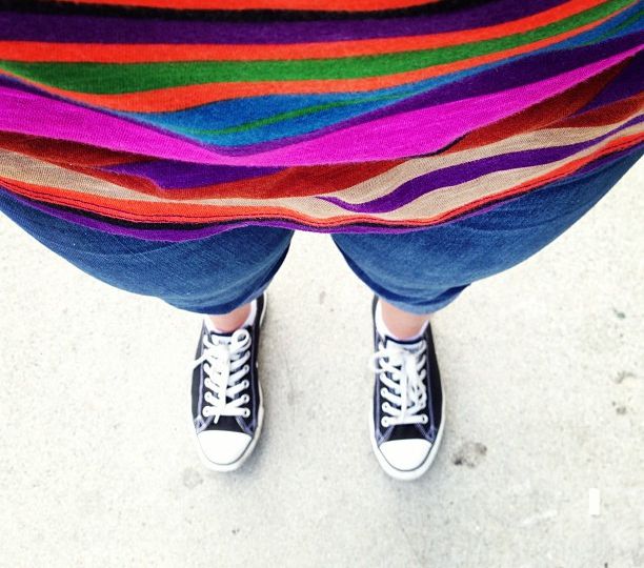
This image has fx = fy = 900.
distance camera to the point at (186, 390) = 4 ft
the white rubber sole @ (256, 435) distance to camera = 4 ft
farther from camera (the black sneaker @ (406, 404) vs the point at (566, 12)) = the black sneaker @ (406, 404)
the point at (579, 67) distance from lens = 2 ft
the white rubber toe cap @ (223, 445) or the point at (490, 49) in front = the point at (490, 49)
